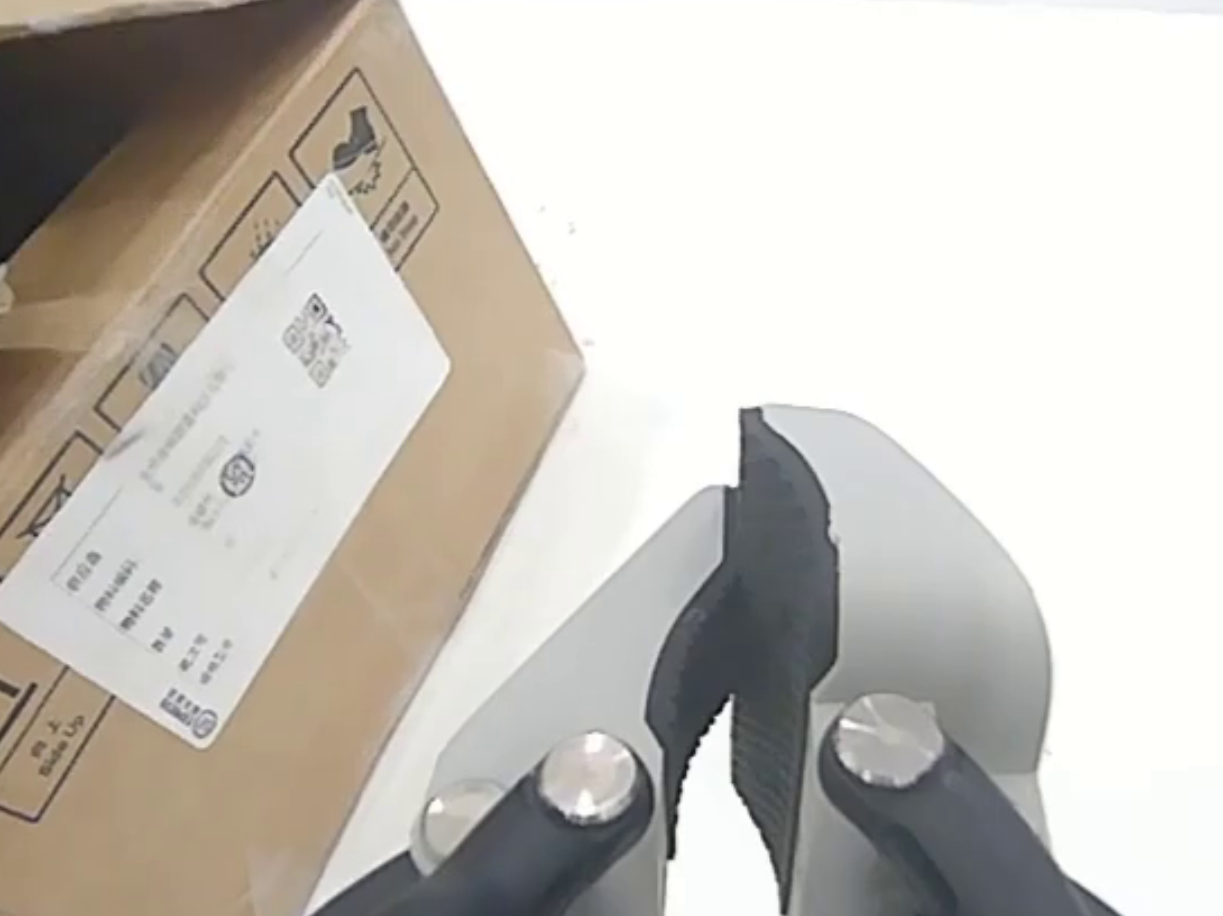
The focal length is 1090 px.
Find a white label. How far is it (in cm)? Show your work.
Position in the image: (189, 548)
Opposite edges: (91, 679), (402, 284)
Size in the image = sqrt((402 - 91)^2 + (679 - 284)^2) = 503 px
Physical size ≈ 12.5 cm
Distance = focal length * physical size / size in the image = 1090 * 12.5 / 503 = 27.1 cm
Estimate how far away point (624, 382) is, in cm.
39.8
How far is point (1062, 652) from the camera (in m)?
0.310
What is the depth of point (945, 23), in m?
0.473
